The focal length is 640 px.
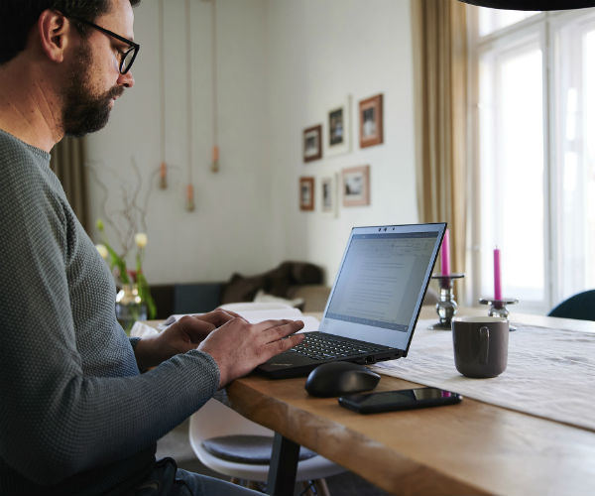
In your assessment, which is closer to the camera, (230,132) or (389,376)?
(389,376)

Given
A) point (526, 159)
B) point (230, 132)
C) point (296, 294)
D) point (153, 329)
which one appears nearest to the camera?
point (153, 329)

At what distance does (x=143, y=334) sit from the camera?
5.60 ft

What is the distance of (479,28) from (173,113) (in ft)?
9.38

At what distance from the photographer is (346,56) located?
4637 millimetres

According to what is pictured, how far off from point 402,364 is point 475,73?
2.96 m

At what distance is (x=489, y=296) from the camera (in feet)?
11.9

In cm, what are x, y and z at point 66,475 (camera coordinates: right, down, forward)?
(-28, 27, 76)

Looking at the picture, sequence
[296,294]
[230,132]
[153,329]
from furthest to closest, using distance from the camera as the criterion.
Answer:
[230,132] > [296,294] > [153,329]

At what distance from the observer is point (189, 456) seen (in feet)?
10.3

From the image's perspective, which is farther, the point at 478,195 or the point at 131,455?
the point at 478,195

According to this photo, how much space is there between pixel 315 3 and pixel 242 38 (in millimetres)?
1022

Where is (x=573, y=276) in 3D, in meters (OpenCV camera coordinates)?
(1.38, 0.14, 3.17)

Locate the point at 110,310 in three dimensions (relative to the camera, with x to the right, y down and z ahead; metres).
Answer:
(-0.28, 0.09, 0.95)

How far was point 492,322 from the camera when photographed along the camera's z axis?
3.21 ft

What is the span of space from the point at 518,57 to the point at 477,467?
3322 millimetres

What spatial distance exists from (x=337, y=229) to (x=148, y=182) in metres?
1.78

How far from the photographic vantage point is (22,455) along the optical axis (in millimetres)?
750

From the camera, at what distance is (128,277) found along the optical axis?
3.31 meters

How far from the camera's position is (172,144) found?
557 centimetres

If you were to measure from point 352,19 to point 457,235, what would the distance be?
1892 mm

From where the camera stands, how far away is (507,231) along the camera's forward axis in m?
3.58

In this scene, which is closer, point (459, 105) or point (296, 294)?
point (459, 105)
